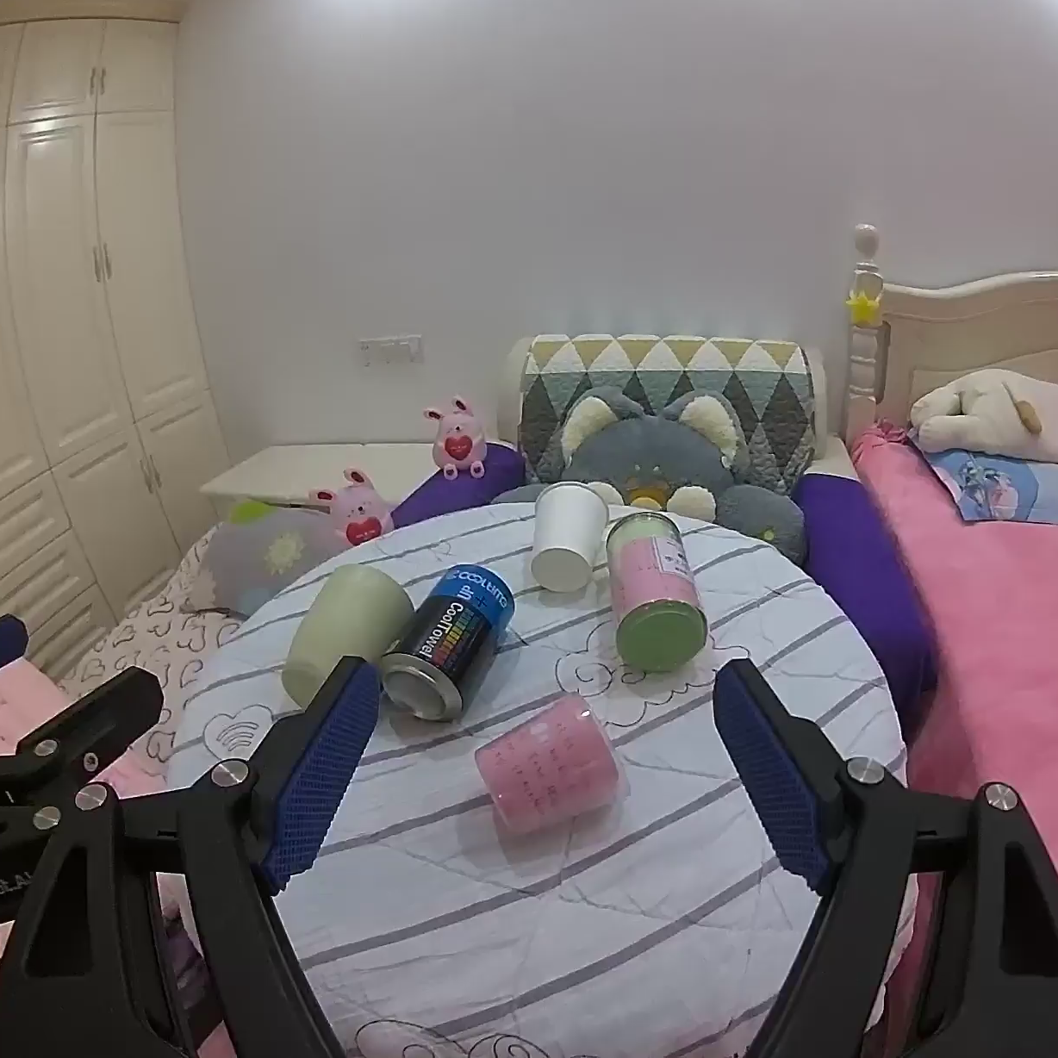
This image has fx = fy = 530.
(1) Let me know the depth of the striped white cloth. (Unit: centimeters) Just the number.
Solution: 22.0
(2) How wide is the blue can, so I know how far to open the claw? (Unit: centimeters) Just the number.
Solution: 5.9
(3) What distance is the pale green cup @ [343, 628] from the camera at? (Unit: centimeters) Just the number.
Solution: 34.5
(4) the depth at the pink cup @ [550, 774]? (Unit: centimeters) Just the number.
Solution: 24.7
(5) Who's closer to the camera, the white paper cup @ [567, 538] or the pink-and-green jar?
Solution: pink-and-green jar
